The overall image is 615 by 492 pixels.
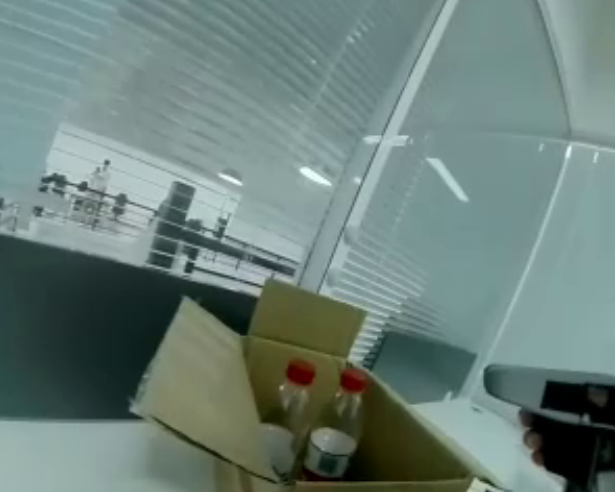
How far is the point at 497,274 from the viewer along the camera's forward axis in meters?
1.24

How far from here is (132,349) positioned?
0.42 metres

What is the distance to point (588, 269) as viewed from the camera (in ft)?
4.07

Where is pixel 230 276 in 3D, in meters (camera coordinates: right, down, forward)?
(-0.137, 0.051, 0.561)

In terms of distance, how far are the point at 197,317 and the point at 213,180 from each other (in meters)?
0.25

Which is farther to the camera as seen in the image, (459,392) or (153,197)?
(459,392)

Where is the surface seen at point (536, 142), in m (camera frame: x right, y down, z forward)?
(0.977, -0.515, 1.210)

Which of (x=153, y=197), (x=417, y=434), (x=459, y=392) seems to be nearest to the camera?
(x=417, y=434)

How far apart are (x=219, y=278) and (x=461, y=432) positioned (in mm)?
937

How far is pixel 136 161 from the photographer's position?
453 millimetres

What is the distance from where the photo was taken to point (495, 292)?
128.1 centimetres

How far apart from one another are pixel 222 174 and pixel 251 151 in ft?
0.21

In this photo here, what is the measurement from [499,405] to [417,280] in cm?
103.1

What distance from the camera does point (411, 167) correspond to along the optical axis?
29.89 inches

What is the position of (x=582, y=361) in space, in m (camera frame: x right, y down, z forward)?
(1.320, 0.477, 1.098)

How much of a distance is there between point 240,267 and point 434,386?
0.92 meters

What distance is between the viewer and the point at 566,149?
4.982ft

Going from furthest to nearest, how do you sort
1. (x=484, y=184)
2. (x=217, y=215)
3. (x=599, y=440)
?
1. (x=484, y=184)
2. (x=217, y=215)
3. (x=599, y=440)

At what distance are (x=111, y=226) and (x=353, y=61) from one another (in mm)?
517

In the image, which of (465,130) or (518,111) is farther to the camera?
(518,111)

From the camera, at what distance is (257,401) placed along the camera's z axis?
44.4 cm

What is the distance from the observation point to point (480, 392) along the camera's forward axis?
53.94 inches

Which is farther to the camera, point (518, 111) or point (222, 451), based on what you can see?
point (518, 111)
